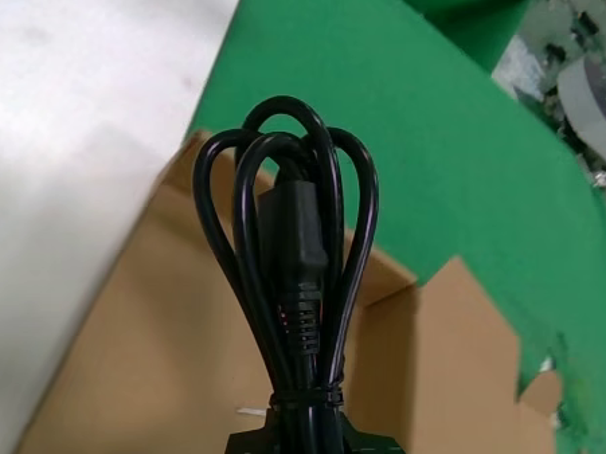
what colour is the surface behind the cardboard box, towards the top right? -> green
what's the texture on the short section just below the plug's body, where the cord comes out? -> ridged with small slots
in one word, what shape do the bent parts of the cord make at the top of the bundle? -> loops
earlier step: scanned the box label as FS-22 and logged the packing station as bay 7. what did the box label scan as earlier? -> the box label scanned as FS-22.
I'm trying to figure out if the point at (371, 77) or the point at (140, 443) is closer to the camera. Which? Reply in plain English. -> From the camera's viewpoint, the closer of the point at (371, 77) and the point at (140, 443) is the point at (140, 443).
